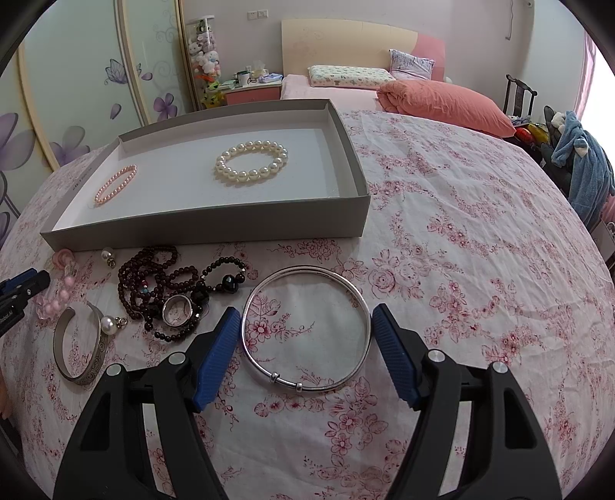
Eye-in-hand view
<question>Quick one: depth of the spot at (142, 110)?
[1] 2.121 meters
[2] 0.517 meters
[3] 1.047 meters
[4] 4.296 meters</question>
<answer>3</answer>
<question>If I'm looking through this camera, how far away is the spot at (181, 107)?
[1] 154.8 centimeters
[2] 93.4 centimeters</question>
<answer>1</answer>
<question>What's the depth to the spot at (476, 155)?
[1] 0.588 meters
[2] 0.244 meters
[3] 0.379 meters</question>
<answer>2</answer>
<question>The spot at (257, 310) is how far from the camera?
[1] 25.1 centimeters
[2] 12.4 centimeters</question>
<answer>2</answer>
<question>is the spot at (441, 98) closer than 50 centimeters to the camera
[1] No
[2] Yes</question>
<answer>1</answer>
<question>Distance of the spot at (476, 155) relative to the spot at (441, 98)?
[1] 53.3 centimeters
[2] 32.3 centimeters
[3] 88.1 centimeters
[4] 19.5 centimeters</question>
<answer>3</answer>
